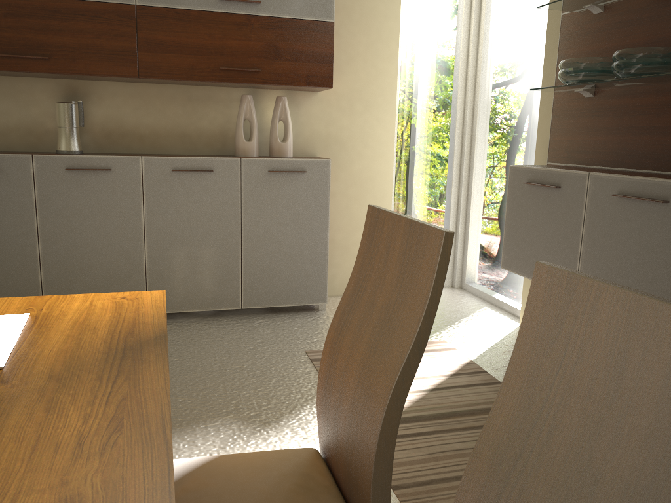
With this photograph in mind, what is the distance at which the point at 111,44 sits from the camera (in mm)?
3247

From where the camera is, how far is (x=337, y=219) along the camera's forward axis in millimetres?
4189

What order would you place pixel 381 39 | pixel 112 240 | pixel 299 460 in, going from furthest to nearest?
pixel 381 39 > pixel 112 240 > pixel 299 460

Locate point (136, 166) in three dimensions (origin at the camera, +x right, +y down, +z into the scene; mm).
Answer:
(-1166, -497, 3407)

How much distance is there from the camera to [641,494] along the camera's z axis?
0.52 metres

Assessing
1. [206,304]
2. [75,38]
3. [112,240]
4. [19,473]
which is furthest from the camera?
[206,304]

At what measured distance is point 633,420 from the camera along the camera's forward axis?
0.54 meters

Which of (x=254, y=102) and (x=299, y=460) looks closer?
(x=299, y=460)

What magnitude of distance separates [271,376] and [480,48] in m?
2.88

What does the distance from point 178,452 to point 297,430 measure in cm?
46

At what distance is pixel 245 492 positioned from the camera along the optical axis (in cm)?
111

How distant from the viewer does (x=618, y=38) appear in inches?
110

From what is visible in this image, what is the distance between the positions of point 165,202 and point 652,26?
270 centimetres

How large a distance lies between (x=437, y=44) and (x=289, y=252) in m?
1.91

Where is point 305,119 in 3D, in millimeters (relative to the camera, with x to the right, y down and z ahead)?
(-204, -904, 3979)

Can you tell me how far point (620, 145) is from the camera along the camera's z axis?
111 inches

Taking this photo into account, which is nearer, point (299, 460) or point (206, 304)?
point (299, 460)

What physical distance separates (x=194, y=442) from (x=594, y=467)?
1900 mm

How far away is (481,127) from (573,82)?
1590mm

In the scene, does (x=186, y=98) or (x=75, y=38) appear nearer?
(x=75, y=38)

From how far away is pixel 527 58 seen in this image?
3753mm

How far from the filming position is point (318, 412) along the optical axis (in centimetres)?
129

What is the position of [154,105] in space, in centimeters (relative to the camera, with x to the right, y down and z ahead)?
(-115, -93, 369)
